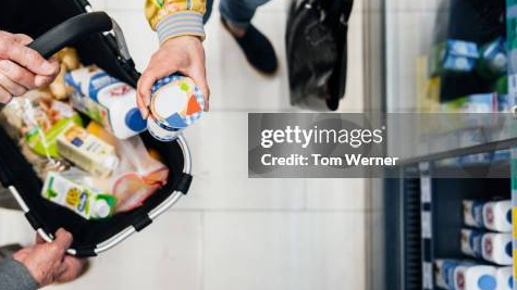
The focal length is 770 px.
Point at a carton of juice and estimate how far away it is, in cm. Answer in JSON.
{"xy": [77, 196], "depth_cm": 134.0}
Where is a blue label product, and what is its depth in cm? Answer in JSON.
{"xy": [106, 101], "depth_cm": 131.4}
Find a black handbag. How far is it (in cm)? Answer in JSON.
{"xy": [319, 48], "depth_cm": 148.9}
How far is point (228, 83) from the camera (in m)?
1.762
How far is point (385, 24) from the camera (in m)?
1.763
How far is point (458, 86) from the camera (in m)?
1.596
